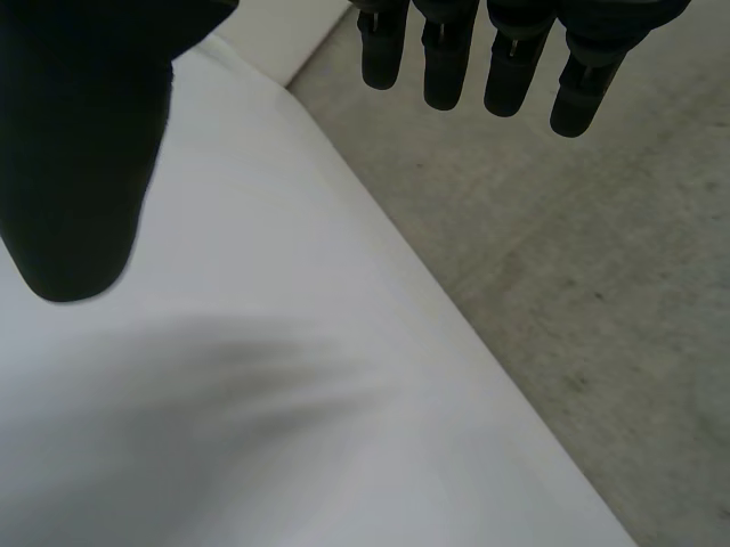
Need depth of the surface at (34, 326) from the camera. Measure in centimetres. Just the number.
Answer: 19.8
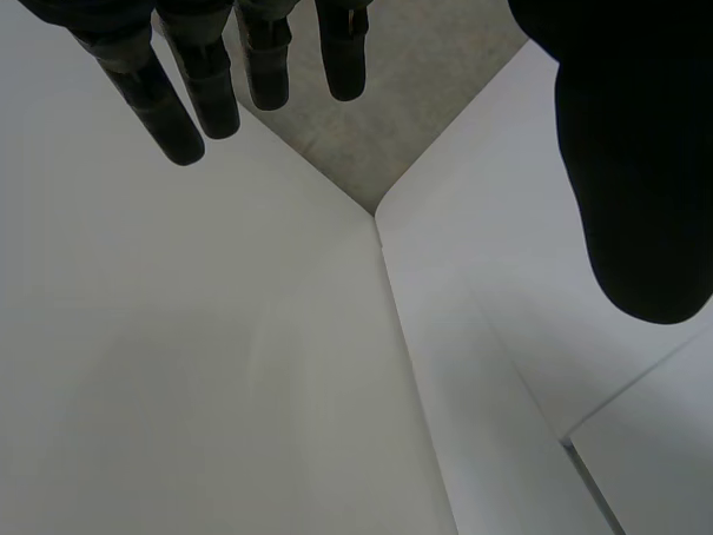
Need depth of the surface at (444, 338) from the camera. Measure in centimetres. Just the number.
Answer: 35.9
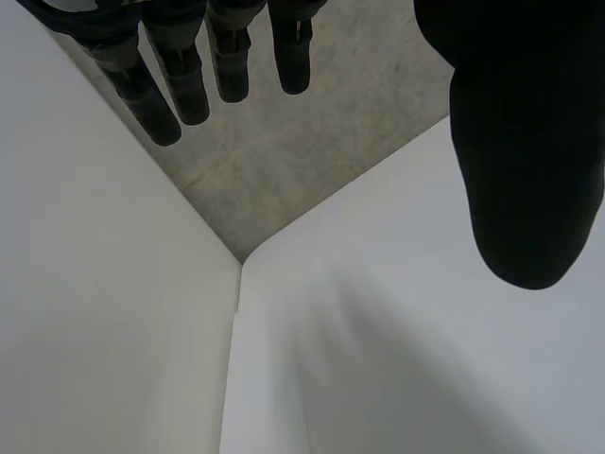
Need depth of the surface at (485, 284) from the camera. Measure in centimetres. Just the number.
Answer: 24.0
